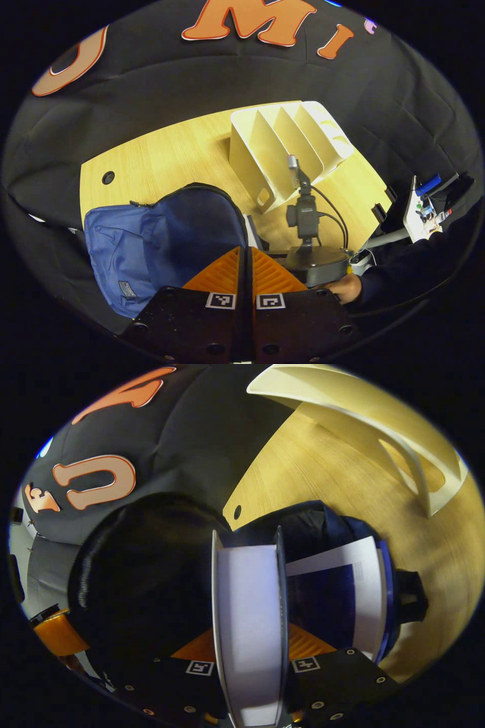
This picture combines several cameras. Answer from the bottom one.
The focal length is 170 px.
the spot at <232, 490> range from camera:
0.621 meters
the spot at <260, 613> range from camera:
0.083 meters
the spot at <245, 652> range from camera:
0.074 meters
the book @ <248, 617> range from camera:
0.083 meters
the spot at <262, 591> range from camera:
0.088 meters
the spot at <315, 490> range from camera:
0.237 meters
